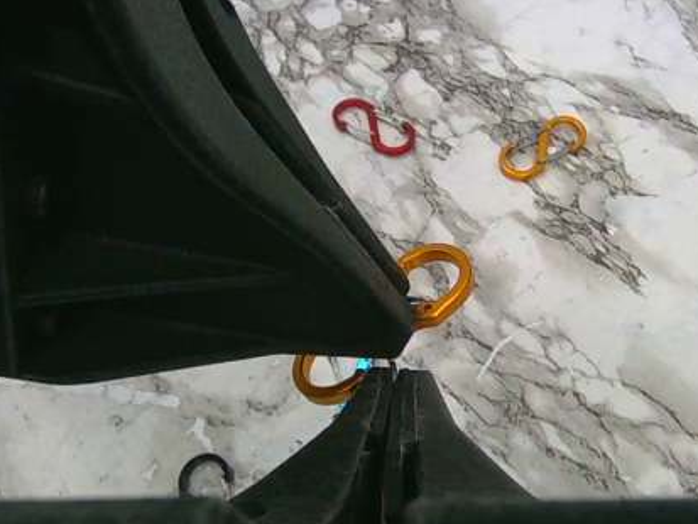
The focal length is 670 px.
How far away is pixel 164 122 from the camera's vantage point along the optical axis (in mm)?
91

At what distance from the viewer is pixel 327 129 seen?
377 millimetres

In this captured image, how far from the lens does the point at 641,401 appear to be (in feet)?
0.89

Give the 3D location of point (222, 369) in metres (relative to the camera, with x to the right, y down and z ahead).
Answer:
(-0.057, 0.049, 0.311)

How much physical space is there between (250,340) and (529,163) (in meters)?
0.24

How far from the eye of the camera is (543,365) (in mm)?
288

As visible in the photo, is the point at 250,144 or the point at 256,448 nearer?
the point at 250,144

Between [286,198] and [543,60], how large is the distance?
1.028 ft

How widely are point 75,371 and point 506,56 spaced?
327 mm

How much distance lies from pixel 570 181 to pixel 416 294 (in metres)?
0.10

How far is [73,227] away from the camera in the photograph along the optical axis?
0.12 meters

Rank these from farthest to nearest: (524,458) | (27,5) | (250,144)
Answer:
1. (524,458)
2. (250,144)
3. (27,5)

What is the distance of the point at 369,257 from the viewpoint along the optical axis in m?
0.14

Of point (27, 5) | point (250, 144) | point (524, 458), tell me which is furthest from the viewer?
point (524, 458)

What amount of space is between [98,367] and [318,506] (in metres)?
0.07

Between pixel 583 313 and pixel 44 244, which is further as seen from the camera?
pixel 583 313

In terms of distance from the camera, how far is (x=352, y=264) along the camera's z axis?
0.13 m

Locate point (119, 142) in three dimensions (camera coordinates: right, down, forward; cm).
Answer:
(-3.4, -1.8, 10.5)

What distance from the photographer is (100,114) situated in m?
0.10

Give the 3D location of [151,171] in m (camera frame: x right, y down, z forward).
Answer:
(-0.031, -0.014, 0.109)

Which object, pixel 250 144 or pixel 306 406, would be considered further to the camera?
pixel 306 406

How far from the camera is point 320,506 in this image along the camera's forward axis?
0.07 metres

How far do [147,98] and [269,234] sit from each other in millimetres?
39
